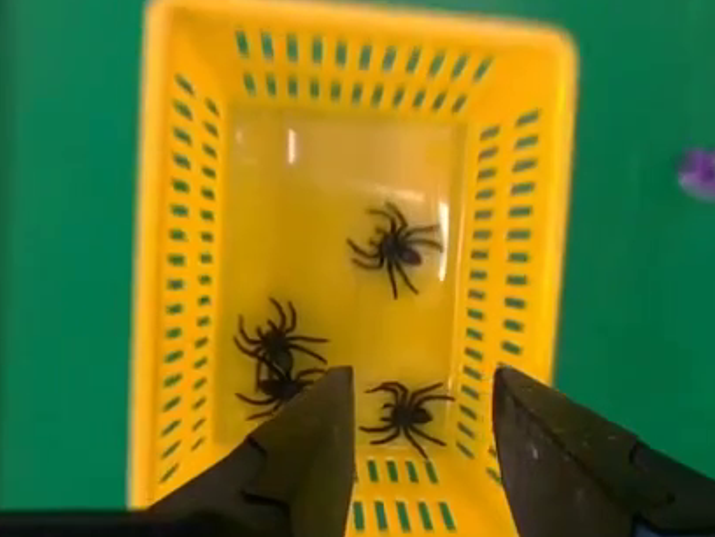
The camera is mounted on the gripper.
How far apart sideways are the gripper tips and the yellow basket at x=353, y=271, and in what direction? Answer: left 1.8 centimeters
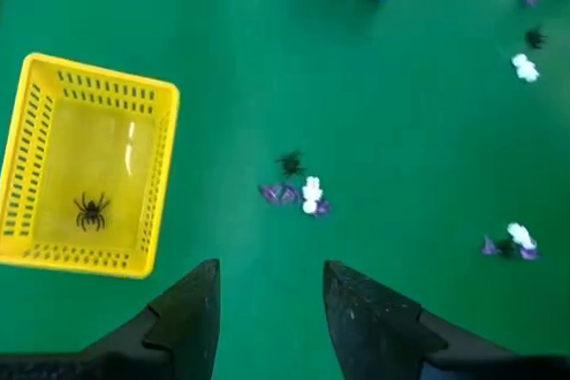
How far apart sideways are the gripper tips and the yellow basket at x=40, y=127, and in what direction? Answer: left 17.1 centimeters
